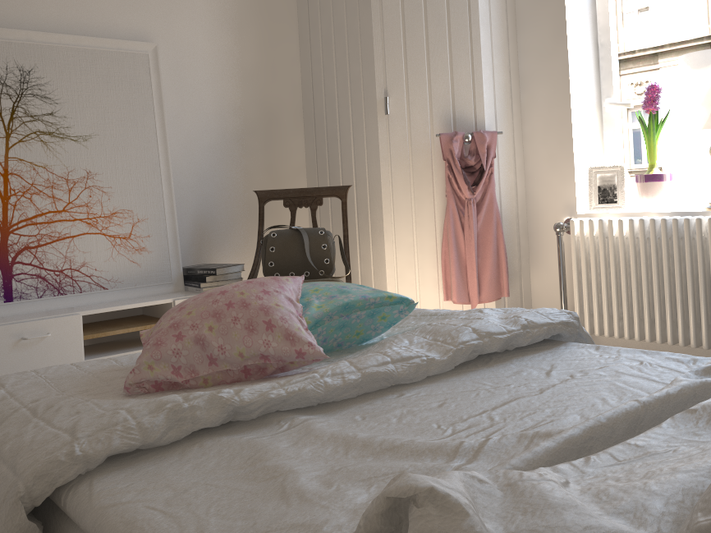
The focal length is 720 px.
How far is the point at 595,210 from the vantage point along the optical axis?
3374 millimetres

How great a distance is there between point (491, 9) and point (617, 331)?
5.31ft

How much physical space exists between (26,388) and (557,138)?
274 cm

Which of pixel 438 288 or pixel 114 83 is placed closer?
pixel 114 83

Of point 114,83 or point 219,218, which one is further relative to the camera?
point 219,218

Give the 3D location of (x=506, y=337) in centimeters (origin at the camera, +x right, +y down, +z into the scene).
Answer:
(31, 15, 153)

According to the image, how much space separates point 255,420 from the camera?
1.19m

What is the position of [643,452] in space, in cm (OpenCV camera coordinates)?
(32, 21, 83)

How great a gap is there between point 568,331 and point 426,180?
6.24ft

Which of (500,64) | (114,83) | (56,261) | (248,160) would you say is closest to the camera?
(56,261)

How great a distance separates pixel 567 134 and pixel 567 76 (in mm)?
273

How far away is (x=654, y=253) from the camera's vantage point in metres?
2.98

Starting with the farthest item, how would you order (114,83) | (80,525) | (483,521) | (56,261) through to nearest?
(114,83) → (56,261) → (80,525) → (483,521)

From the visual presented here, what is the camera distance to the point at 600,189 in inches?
133

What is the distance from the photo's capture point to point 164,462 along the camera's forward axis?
104cm

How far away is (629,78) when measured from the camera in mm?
3401

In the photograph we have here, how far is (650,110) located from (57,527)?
2.95m

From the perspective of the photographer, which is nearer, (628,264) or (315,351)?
(315,351)

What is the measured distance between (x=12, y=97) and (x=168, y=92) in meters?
0.72

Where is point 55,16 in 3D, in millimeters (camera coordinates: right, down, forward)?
(-1302, -1083, 3058)

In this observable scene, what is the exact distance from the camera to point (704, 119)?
2.84 meters

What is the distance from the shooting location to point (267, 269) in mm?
3157

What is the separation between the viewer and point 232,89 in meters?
3.63
